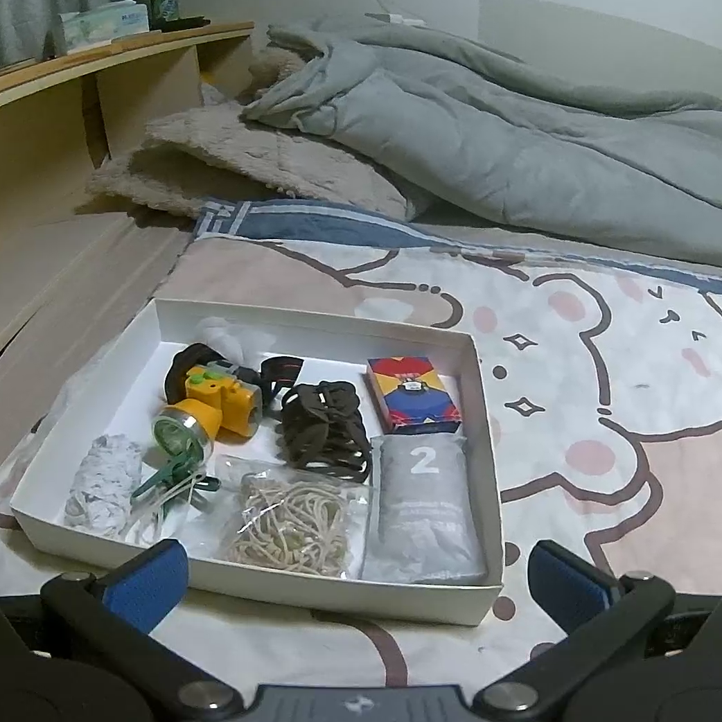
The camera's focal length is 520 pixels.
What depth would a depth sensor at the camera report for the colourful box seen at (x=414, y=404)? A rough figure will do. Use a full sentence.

The colourful box seen at (x=414, y=404) has a depth from the camera of 44 cm.

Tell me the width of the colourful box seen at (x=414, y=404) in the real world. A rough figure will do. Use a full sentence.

Edge to edge, the colourful box seen at (x=414, y=404) spans 6 cm.

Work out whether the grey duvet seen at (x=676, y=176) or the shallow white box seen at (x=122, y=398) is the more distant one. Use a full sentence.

Out of the grey duvet seen at (x=676, y=176) and the shallow white box seen at (x=122, y=398), the one further from the camera is the grey duvet.

